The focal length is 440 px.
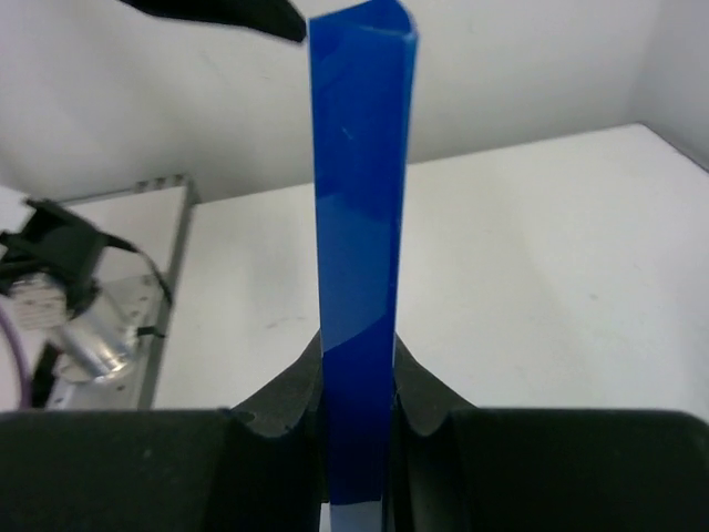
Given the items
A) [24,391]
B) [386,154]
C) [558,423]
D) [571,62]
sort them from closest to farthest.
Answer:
[558,423] → [386,154] → [24,391] → [571,62]

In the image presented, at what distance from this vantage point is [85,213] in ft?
2.139

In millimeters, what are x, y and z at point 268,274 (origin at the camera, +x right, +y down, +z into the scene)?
(-110, 6, 525)

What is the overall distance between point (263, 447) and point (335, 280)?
29mm

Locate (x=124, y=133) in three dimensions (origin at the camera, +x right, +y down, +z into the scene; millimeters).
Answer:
(-361, -208, 663)

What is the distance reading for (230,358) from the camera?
17.48 inches

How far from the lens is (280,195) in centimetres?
64.0

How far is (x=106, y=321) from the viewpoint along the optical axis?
1.378ft

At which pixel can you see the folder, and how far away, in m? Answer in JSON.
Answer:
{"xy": [360, 212], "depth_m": 0.067}

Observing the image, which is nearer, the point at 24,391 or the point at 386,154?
the point at 386,154

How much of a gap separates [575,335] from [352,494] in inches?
15.08

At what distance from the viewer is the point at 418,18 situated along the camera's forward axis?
24.31 inches

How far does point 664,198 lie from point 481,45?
0.339 meters

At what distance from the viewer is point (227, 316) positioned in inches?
19.05

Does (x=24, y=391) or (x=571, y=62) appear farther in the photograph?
(x=571, y=62)

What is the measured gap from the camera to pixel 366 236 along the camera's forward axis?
6.9 cm

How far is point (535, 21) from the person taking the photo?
2.111 ft

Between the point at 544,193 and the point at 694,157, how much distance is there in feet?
0.793
